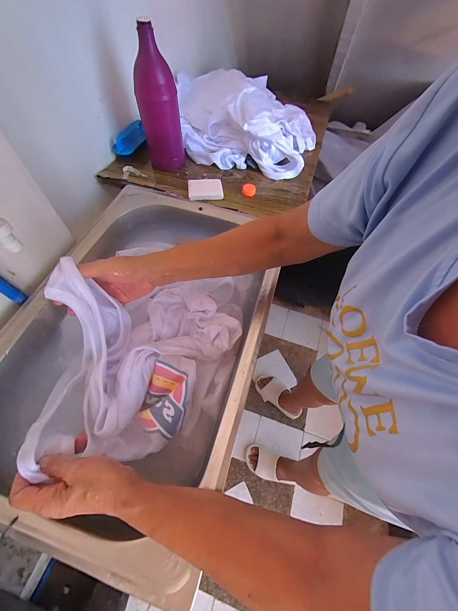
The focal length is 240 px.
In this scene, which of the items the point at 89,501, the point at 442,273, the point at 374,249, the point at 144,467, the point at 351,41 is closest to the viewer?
the point at 442,273

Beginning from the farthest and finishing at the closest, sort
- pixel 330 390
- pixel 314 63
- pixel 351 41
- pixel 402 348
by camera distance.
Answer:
pixel 314 63
pixel 351 41
pixel 330 390
pixel 402 348

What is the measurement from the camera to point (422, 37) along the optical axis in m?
0.79

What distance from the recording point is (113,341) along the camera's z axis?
0.42 m

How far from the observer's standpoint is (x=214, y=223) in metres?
0.55

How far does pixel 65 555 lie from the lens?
26.3 centimetres

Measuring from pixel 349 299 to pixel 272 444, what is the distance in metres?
1.01

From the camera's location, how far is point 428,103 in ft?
0.55

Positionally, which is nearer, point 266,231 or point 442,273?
point 442,273

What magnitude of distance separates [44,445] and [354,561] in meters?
0.35

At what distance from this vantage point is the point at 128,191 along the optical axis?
0.56 meters

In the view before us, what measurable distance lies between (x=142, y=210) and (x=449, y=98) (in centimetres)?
54.0

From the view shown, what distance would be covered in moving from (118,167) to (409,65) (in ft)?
3.69

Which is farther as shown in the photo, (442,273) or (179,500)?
(179,500)

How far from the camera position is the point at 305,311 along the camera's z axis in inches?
54.76

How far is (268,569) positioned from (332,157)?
131.8cm

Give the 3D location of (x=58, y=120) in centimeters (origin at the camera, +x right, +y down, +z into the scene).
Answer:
(-37.8, -41.0, 53.3)

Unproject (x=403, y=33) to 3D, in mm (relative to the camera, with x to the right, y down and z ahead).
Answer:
(565, -878, 778)

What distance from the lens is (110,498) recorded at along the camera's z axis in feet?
0.84

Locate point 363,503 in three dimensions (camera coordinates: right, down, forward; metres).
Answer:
(0.246, 0.362, 0.439)

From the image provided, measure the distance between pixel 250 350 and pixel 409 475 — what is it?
0.805ft

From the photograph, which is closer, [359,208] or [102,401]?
[359,208]

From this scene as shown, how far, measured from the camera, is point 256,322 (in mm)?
421
